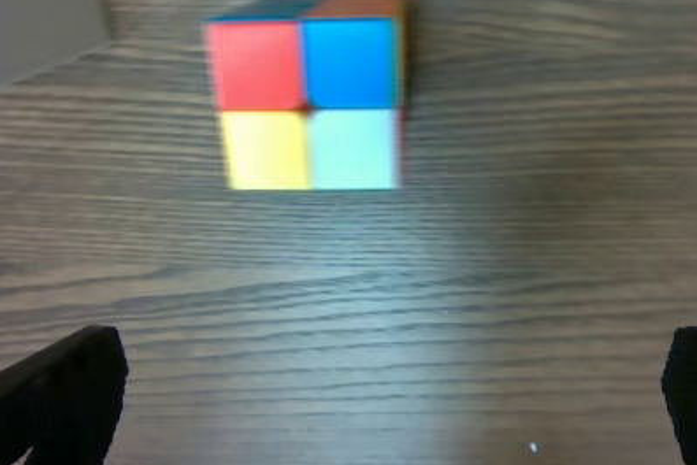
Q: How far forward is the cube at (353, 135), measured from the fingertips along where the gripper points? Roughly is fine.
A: approx. 0.07 m
